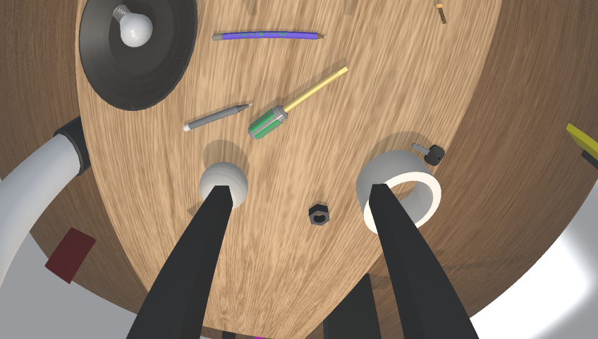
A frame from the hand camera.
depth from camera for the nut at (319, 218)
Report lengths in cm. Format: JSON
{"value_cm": 30.9}
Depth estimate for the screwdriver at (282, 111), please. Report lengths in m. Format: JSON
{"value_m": 0.218}
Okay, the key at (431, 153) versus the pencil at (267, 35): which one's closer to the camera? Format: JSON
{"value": "pencil"}
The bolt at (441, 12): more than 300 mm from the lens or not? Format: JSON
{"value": false}
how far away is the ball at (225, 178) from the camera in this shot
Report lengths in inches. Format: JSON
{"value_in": 9.0}
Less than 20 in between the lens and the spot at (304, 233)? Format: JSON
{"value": true}
